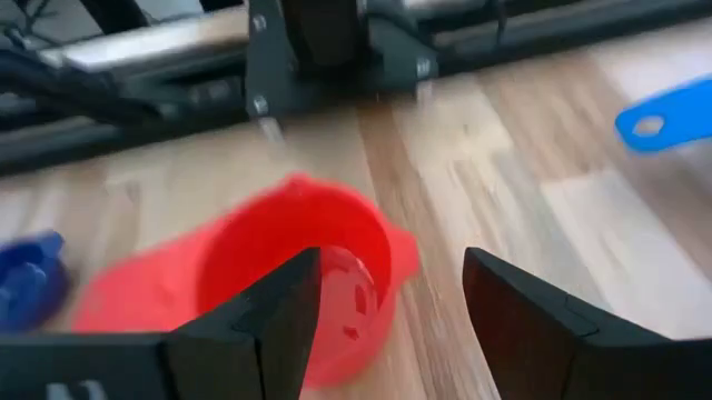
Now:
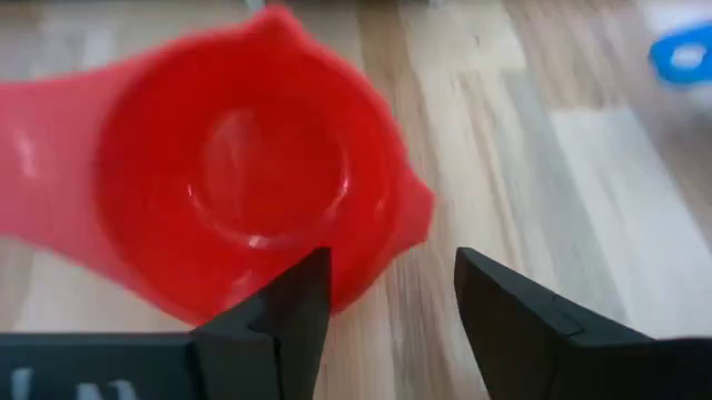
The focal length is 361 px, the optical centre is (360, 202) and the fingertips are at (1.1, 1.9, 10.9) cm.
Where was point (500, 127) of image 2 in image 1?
[497, 204]
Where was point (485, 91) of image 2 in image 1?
[480, 174]
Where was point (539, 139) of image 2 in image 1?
[534, 211]
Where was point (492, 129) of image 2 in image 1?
[490, 208]
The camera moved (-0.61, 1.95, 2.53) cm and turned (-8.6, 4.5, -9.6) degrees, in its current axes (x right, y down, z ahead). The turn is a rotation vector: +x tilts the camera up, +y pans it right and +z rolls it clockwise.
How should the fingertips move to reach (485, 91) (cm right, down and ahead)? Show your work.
Same point in image 1: (480, 174)
Lens distortion: small
With the camera's turn undone = (480, 174) rotated by (8.6, -4.5, 9.6) degrees = (459, 138)
Parallax in y = 138 - 91 = 47 px
Pixels from centre = 138 - 202 = -64 px
Depth = (focal length * move down - pixels from centre * move ahead) / parallax = (361 * 1.95 - (-64) * 2.53) / 47 = (703.95 - (-161.92)) / 47 = 865.87 / 47 = 18.4 cm
Right of the camera = (x - centre x) * depth / focal length = (485 - 360) * 18.4 / 361 = 6.4 cm
Down from the camera = (y - centre y) * depth / focal length = (91 - 202) * 18.4 / 361 = -5.7 cm
Offset = (right, down, depth) - fingertips = (6.4, -5.7, 18.4) - (1.1, 1.9, 10.9) = (5.3, -7.6, 7.5) cm
Is that point where the fingertips would close? no
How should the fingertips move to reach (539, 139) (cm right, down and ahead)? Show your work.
Same point in image 1: (534, 211)
Lens distortion: small
With the camera's turn undone = (534, 211) rotated by (8.6, -4.5, 9.6) degrees = (501, 183)
Parallax in y = 183 - 139 = 44 px
Pixels from centre = 183 - 202 = -19 px
Depth = (focal length * move down - pixels from centre * move ahead) / parallax = (361 * 1.95 - (-19) * 2.53) / 44 = (703.95 - (-48.07)) / 44 = 752.02 / 44 = 17.1 cm
Right of the camera = (x - centre x) * depth / focal length = (539 - 360) * 17.1 / 361 = 8.5 cm
Down from the camera = (y - centre y) * depth / focal length = (139 - 202) * 17.1 / 361 = -3.0 cm
Offset = (right, down, depth) - fingertips = (8.5, -3.0, 17.1) - (1.1, 1.9, 10.9) = (7.4, -4.9, 6.2) cm
Is that point where the fingertips would close? no
